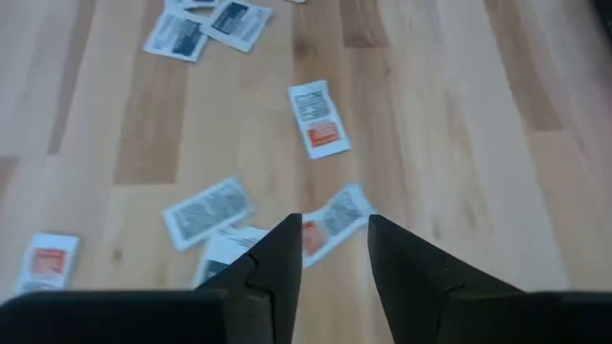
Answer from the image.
The range from the camera to the spot at pixel 335,211 is 21 cm.
By my estimate, the spot at pixel 292,138 is 23 cm from the camera.
Measured in 3D, the distance from the spot at pixel 292,138 to the spot at pixel 32,192 is 19 cm.
The spot at pixel 46,139 and the spot at pixel 234,225 sit about 16 cm from each other.
Along the camera's viewing axis, the spot at pixel 20,260 is 20 cm out.
The scene depth at the spot at pixel 32,192 is 22 cm.
The distance separating the spot at pixel 20,260 and the spot at pixel 335,211 is roughly 21 cm.
